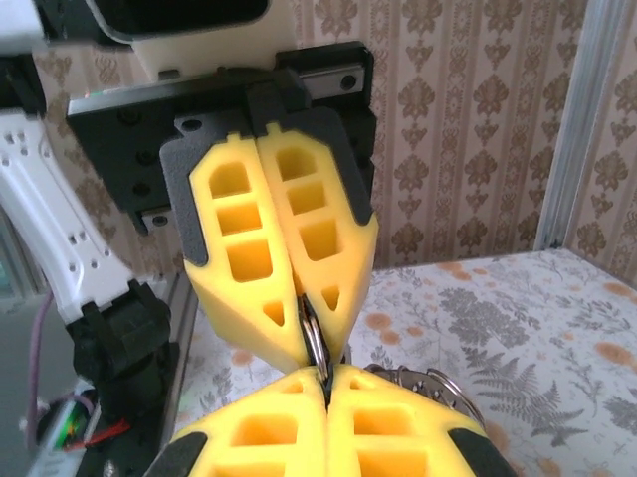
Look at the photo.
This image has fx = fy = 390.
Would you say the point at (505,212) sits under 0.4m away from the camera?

No.

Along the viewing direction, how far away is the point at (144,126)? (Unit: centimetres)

Roughly 11.8cm.

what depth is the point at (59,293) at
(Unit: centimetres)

Roughly 35.4cm.

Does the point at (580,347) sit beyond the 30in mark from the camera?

No.

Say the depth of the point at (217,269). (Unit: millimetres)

Roughly 95mm.

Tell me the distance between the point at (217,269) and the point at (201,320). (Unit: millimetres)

Roughly 534mm.

